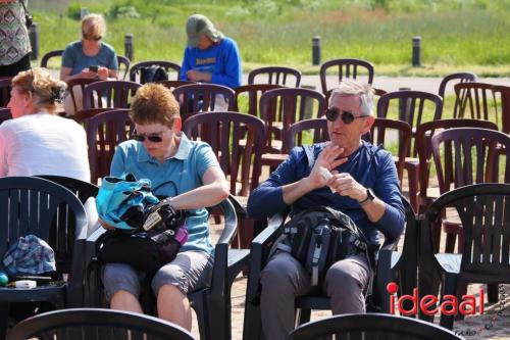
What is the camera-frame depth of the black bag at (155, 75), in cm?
2129.8
